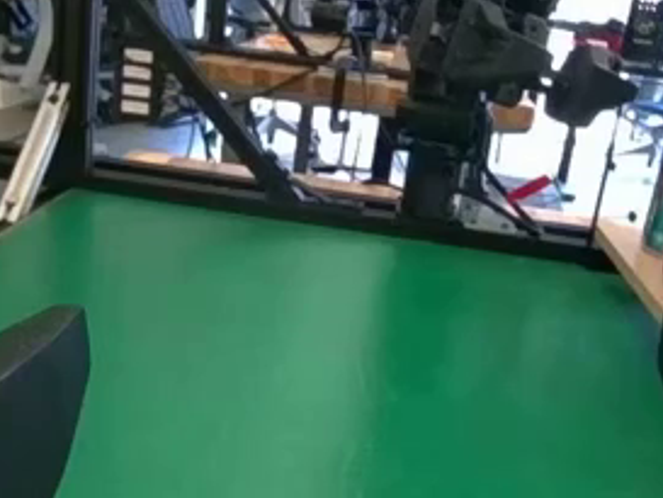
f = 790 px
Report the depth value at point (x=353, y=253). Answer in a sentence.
The depth is 76.2 cm.
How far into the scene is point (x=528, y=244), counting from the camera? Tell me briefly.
About 81.7 cm.
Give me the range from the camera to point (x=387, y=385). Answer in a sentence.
It's roughly 52.9 cm from the lens.
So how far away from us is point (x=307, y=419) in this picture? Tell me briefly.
47.7 cm, roughly.
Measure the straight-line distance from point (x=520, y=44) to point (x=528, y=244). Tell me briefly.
About 27.4 cm.
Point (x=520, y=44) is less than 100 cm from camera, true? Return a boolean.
true
